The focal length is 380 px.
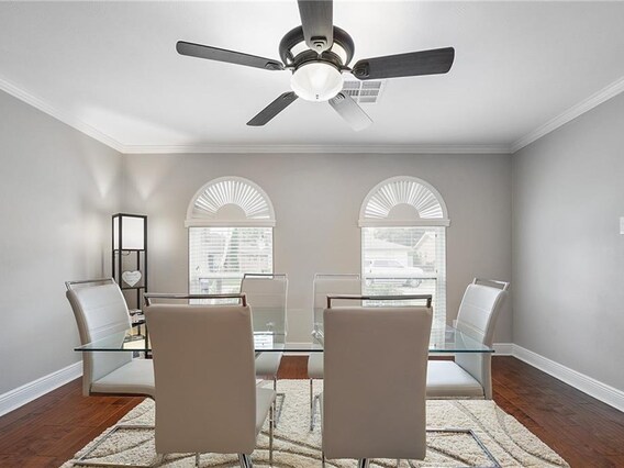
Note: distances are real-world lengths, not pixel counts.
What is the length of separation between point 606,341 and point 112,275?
4.76m

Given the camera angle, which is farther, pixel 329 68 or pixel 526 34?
pixel 526 34

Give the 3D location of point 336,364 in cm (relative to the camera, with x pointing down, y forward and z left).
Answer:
(53, 154, -10)

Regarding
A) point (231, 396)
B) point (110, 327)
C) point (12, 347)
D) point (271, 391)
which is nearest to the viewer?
point (231, 396)

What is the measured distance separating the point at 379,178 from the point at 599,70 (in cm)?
229

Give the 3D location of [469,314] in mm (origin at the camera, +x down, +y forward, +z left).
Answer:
(525, 2449, -1024)

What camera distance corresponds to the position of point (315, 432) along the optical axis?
252cm

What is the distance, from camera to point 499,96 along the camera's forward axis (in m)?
3.07

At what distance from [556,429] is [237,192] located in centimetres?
374

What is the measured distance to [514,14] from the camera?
6.57ft

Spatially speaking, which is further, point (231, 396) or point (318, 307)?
point (318, 307)

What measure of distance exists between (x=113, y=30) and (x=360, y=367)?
224cm

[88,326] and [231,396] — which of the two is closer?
[231,396]

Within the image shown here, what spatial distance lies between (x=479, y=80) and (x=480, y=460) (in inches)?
99.2

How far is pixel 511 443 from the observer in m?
2.36

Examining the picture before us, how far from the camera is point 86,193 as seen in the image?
12.7ft

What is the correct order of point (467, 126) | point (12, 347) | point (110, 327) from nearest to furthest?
point (110, 327), point (12, 347), point (467, 126)

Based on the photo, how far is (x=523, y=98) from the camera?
3109 mm

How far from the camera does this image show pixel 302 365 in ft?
13.2

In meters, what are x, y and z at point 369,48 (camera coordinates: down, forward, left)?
(-1.16, 2.37, -0.36)

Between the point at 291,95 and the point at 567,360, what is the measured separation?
3389 millimetres

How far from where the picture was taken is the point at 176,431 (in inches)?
64.6

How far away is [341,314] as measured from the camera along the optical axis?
150 cm
